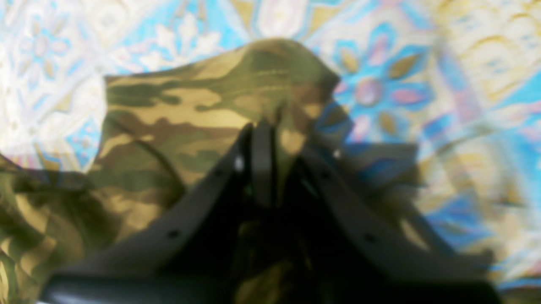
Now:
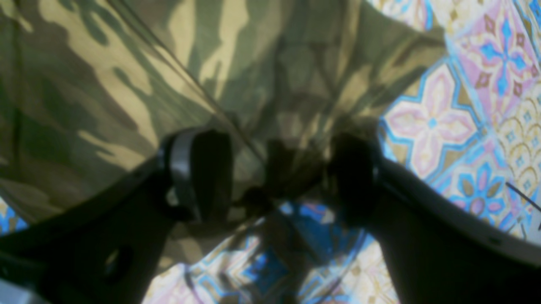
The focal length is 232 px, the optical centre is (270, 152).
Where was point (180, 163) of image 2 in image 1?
moved
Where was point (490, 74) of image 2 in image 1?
out of view
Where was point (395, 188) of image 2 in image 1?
on the gripper
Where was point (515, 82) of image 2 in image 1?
out of view
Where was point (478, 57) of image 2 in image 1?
out of view
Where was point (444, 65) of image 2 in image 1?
out of view
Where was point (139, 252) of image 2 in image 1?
on the gripper
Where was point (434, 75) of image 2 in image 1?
out of view
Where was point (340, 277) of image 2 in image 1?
out of view
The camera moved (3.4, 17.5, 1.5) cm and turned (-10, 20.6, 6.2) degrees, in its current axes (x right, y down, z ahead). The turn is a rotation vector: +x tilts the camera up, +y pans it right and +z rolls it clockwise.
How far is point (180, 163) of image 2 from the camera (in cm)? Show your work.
Match in image 1: it moved, so can't triangulate
Depth ≈ 8.1 cm
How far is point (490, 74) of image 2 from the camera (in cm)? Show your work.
Match in image 1: out of view, so can't triangulate
Depth ≈ 19.3 cm
